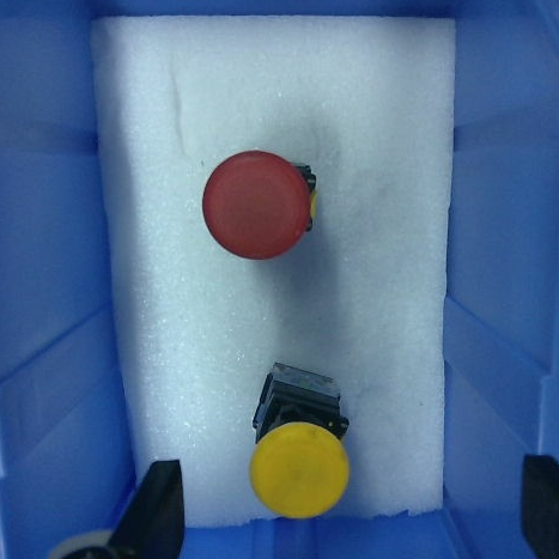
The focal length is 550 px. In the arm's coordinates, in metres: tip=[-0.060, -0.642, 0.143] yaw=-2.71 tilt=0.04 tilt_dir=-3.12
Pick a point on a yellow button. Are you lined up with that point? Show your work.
Yellow button: at (299, 463)
Where the gripper would land: (321, 355)
Gap right in the picture ≈ -0.013 m
Gap up in the picture ≈ -0.021 m
Picture right, in the arm's axes = (cos(yaw), sin(yaw)) = (cos(-2.71), sin(-2.71)) = (-0.908, -0.418)
Picture up, in the arm's axes = (-sin(yaw), cos(yaw)) = (0.418, -0.908)
Move = gap right × picture right + gap up × picture up = -0.013 × (-0.908, -0.418) + (-0.021) × (0.418, -0.908) = (0.003, 0.025) m
Goal = tip + move = (-0.060, -0.642) + (0.003, 0.025) = (-0.057, -0.617) m
Distance to move = √(0.003² + 0.025²) = 0.025 m
Lined up (within 0.02 m)? 0.025 ≥ 0.02, so no
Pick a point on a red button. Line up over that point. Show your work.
Red button: at (255, 194)
Where the gripper would land: (321, 355)
Gap right in the picture ≈ -0.026 m
Gap up in the picture ≈ 0.080 m
Picture right, in the arm's axes = (cos(yaw), sin(yaw)) = (cos(-2.71), sin(-2.71)) = (-0.908, -0.418)
Picture up, in the arm's axes = (-sin(yaw), cos(yaw)) = (0.418, -0.908)
Move = gap right × picture right + gap up × picture up = -0.026 × (-0.908, -0.418) + 0.080 × (0.418, -0.908) = (0.057, -0.062) m
Goal = tip + move = (-0.060, -0.642) + (0.057, -0.062) = (-0.003, -0.704) m
Distance to move = √(0.057² + (-0.062)²) = 0.084 m
Lined up before moving (within 0.02 m)? 0.084 ≥ 0.02, so no
